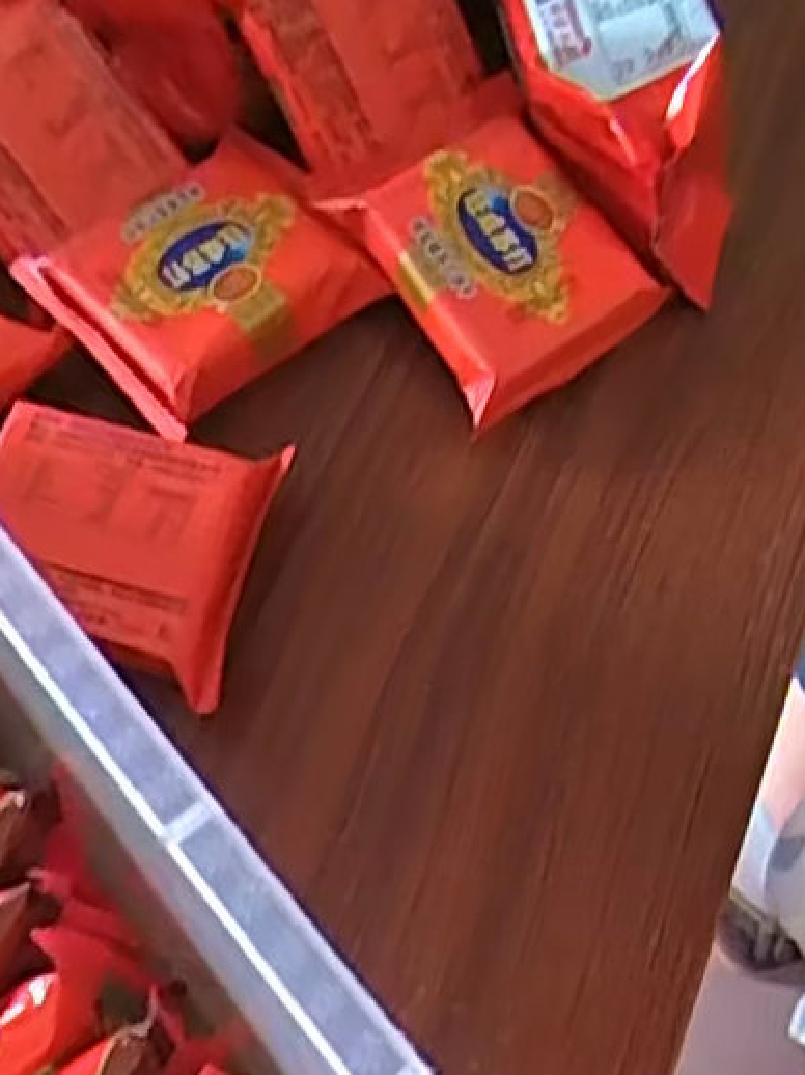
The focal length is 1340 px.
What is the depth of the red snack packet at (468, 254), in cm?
36.7
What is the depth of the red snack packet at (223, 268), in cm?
36.9
